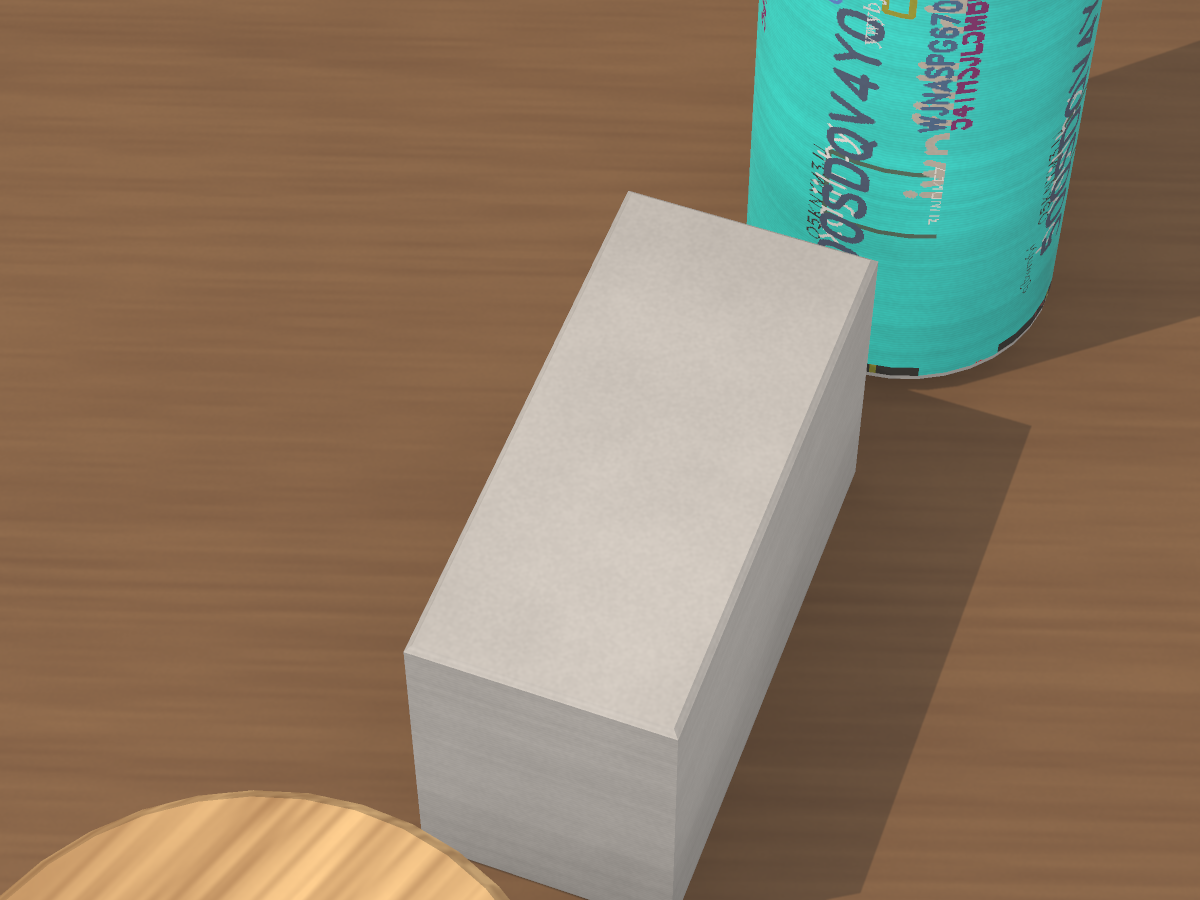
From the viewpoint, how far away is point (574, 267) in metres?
0.54

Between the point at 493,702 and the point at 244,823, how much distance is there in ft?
0.22

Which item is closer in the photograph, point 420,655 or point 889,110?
point 420,655

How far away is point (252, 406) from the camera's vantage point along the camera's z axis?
1.726ft

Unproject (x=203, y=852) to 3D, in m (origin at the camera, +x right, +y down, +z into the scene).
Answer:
(-0.047, 0.048, 0.369)

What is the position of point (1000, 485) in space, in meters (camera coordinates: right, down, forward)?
(0.066, 0.006, 0.516)

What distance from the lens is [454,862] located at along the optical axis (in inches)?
14.51

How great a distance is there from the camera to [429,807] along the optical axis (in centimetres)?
46.5

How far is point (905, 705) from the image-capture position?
1.611 ft

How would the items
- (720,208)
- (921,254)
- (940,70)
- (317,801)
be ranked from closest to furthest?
(317,801) → (940,70) → (921,254) → (720,208)

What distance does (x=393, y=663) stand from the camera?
49.6 centimetres

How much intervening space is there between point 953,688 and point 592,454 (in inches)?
3.17

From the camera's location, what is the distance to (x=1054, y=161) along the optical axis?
0.49 meters

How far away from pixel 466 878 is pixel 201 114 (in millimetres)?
234

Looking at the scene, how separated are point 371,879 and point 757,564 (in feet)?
0.32

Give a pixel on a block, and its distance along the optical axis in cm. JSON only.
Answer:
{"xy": [640, 554], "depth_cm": 44.0}

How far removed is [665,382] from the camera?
1.501 feet

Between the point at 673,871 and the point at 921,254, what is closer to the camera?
the point at 673,871
